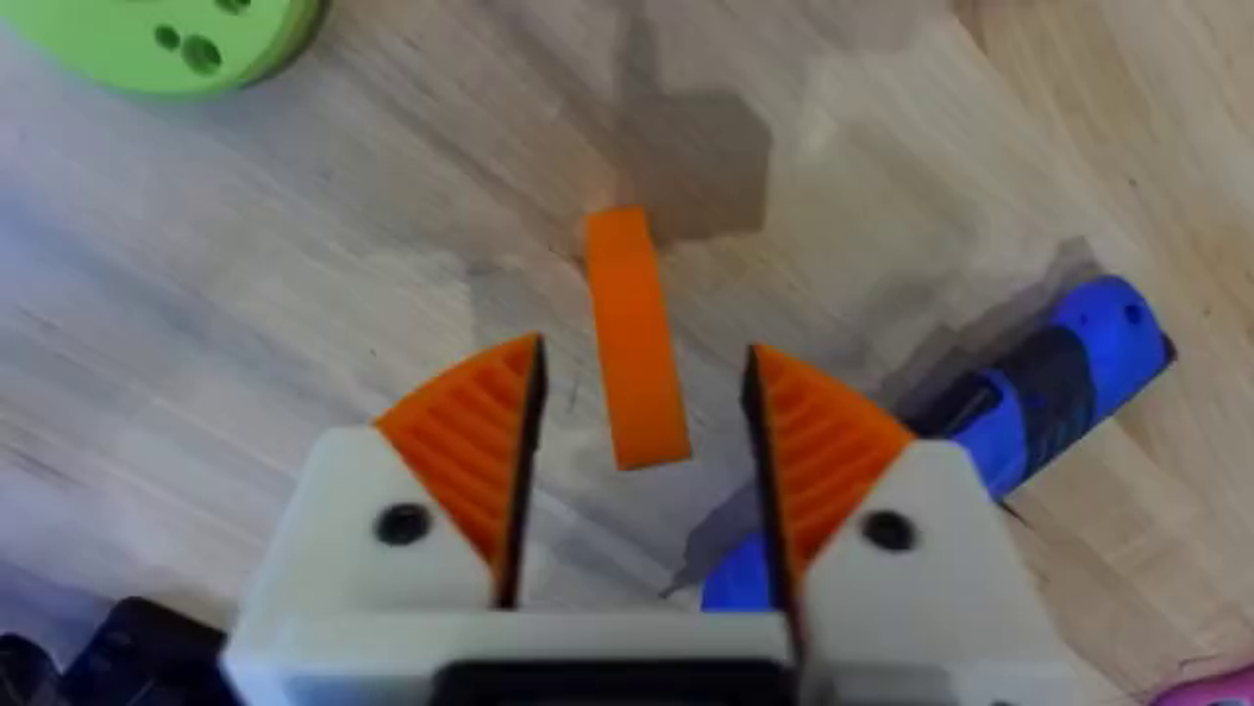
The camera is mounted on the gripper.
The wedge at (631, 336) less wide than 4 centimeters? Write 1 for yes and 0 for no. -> 1
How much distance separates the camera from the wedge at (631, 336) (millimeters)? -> 191 millimeters
